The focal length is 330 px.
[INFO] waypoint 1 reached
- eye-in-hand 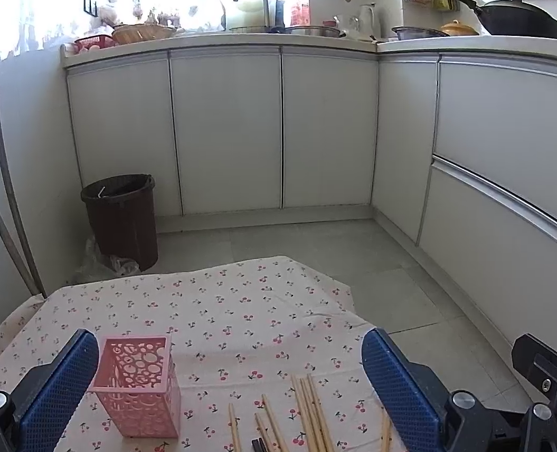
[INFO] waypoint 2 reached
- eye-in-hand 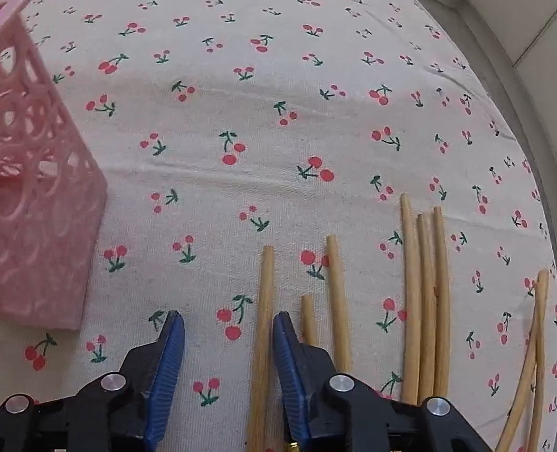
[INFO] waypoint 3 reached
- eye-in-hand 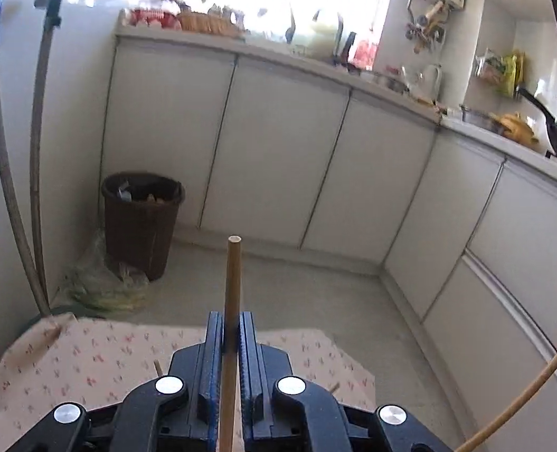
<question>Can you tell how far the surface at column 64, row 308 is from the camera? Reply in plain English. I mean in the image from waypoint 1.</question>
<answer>Depth: 47.3 cm.</answer>
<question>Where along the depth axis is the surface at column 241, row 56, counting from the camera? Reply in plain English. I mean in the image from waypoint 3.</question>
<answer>Looks like 95.3 cm.</answer>
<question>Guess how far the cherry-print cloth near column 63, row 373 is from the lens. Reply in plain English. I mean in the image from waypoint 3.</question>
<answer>Roughly 36.0 cm.</answer>
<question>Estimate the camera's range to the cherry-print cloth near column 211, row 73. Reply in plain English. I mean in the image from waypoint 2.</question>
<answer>It's about 15.9 cm away.</answer>
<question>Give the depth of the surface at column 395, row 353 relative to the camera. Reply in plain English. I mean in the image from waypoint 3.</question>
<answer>About 103.8 cm from the camera.</answer>
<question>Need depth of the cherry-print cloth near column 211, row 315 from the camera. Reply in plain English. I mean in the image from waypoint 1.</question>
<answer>Depth: 48.2 cm.</answer>
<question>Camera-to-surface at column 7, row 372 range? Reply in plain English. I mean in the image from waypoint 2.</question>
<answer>The camera is 9.5 cm from the surface at column 7, row 372.</answer>
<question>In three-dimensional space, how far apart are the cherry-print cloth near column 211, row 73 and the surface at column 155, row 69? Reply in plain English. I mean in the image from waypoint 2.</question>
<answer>~3.1 cm</answer>
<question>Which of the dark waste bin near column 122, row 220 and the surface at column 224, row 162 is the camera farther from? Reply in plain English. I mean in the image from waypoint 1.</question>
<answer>The surface at column 224, row 162, I'd say.</answer>
